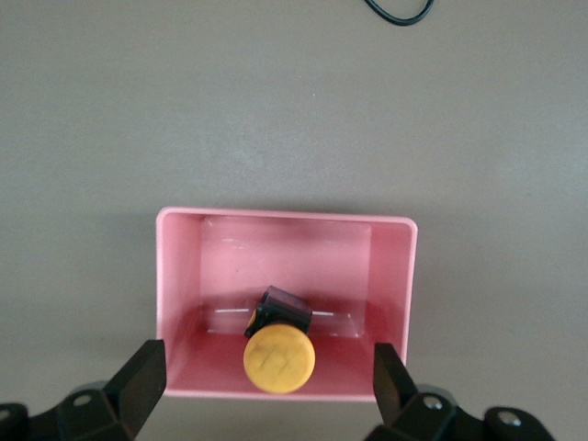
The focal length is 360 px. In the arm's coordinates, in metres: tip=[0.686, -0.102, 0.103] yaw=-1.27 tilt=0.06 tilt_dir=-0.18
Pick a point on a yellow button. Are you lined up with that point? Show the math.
Yellow button: at (278, 356)
Going straight down, the gripper lands at: (274, 324)
Offset right in the image ~ 0.003 m
Offset up in the image ~ -0.014 m
Image right, in the arm's axes = (cos(yaw), sin(yaw)) = (cos(-1.27), sin(-1.27)) = (0.296, -0.955)
Image up, in the arm's axes = (-sin(yaw), cos(yaw)) = (0.955, 0.296)
Move = offset right * image right + offset up * image up = 0.003 * (0.296, -0.955) + (-0.014) * (0.955, 0.296) = (-0.012, -0.007) m
Goal = tip + move = (0.686, -0.102) + (-0.012, -0.007) = (0.674, -0.109) m
Distance to move = sqrt((-0.012)**2 + (-0.007)**2) = 0.014 m
Lined up (within 0.02 m)? 0.014 < 0.02, so yes
